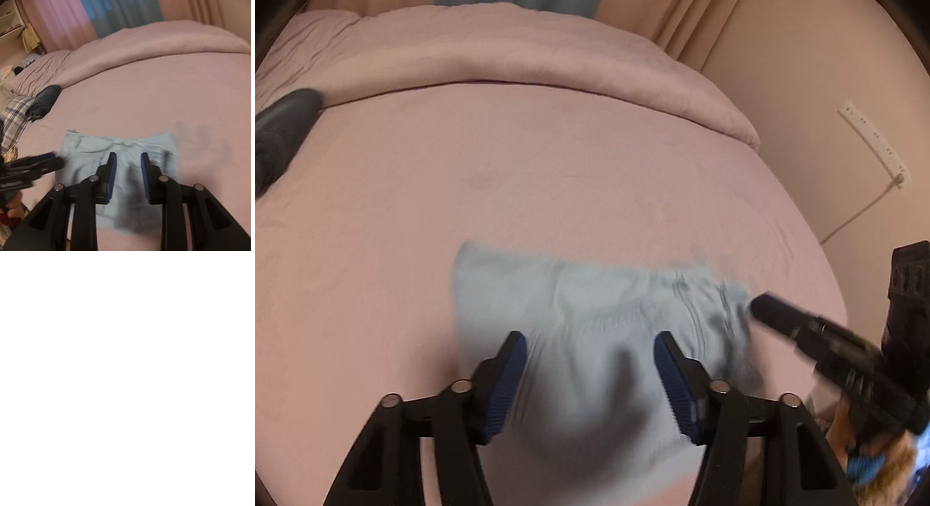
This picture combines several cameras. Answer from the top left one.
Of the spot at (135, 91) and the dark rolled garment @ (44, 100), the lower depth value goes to the spot at (135, 91).
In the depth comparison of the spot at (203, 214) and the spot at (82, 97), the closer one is the spot at (203, 214).
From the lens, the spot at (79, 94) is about 0.482 meters away.
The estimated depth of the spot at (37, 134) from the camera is 0.452 meters.
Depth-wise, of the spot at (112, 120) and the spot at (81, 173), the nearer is the spot at (81, 173).
